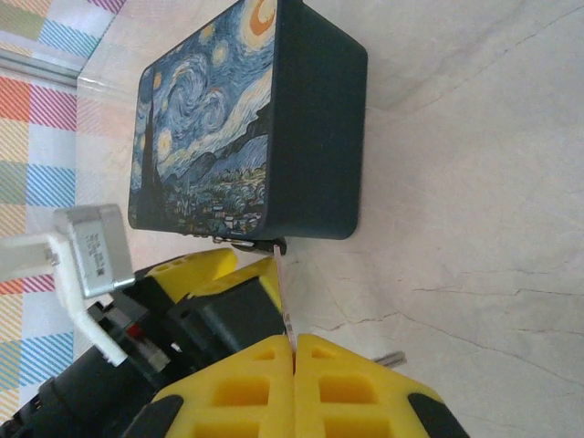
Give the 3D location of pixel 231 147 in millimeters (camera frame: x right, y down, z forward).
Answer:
(-29, -38, 186)

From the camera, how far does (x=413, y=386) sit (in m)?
0.07

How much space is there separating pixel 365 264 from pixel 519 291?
3.19 inches

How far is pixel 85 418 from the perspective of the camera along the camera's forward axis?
166 mm

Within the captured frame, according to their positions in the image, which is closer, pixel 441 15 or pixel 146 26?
pixel 441 15

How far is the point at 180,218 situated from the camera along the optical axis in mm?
221

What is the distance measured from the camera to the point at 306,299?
0.815 feet

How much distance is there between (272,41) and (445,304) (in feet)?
0.51

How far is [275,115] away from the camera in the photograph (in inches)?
6.52

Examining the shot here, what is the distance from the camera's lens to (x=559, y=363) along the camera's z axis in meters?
0.14

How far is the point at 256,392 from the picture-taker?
2.84 inches

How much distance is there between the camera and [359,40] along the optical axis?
0.22 meters

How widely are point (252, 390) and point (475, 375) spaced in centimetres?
14.1

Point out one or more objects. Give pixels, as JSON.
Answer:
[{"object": "thin pale key", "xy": [282, 290]}]

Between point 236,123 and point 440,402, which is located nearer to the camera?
point 440,402

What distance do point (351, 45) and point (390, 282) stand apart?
0.14 m

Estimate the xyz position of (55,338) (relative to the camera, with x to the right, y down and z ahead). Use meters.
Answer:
(-0.471, 0.239, 0.719)

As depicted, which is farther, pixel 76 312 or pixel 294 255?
pixel 294 255
